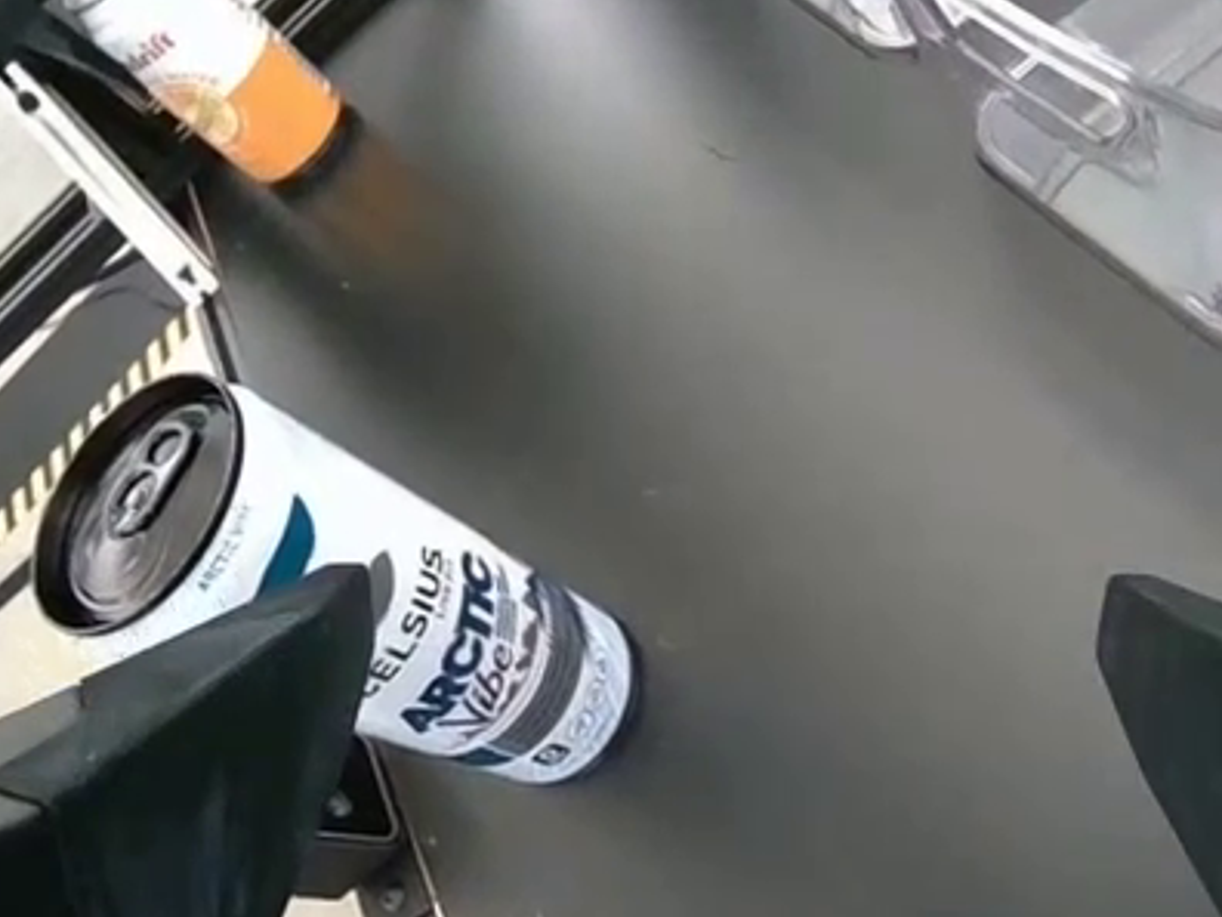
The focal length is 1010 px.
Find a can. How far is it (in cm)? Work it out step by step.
Pixel: (217, 47)
Endpoints: (159, 102), (252, 3)
Span in pixels = √((252 - 159)² + (102 - 3)²) = 136 px
Real span ≈ 6.6 cm
Distance = focal length · real span / span in pixels = 1010 · 6.6 / 136 = 49.0 cm
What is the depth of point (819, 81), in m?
0.378
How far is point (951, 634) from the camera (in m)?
0.265
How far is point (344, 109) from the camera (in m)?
0.542
